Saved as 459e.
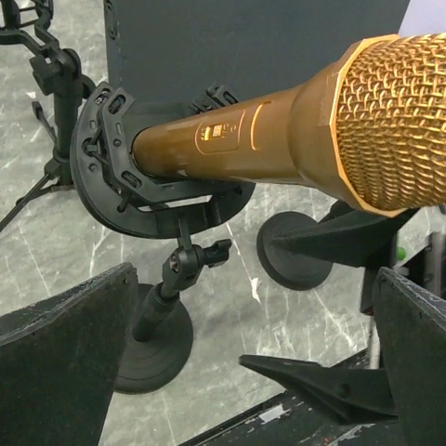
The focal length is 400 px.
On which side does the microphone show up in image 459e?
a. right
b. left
a. right
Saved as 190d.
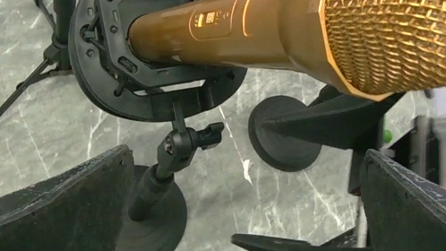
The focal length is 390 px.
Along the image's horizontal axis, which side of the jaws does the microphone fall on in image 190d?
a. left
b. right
b. right
